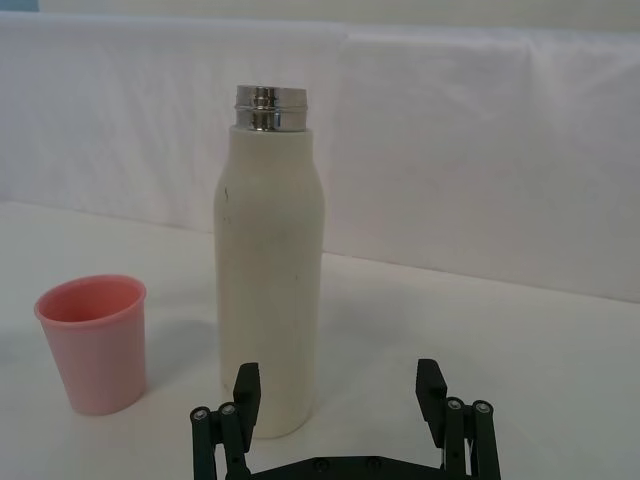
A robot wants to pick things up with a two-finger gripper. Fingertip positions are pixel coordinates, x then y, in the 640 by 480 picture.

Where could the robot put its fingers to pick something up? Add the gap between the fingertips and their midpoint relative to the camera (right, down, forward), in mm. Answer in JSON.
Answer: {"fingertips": [[23, 351], [164, 317]], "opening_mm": 89, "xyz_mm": [-160, 63, 281]}

